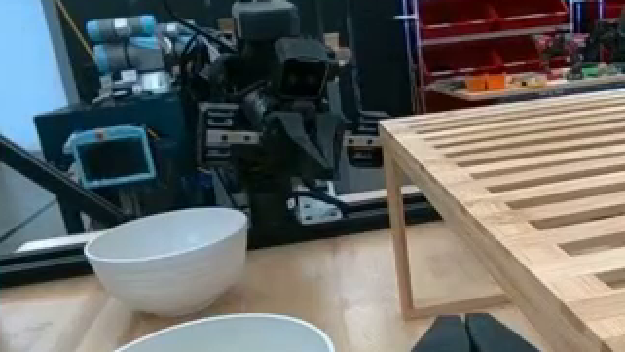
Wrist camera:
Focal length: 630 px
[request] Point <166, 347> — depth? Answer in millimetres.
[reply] 408 mm
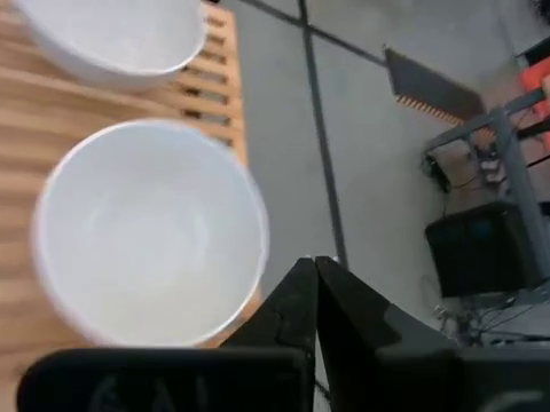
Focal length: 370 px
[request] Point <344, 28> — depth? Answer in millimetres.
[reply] 2504 mm
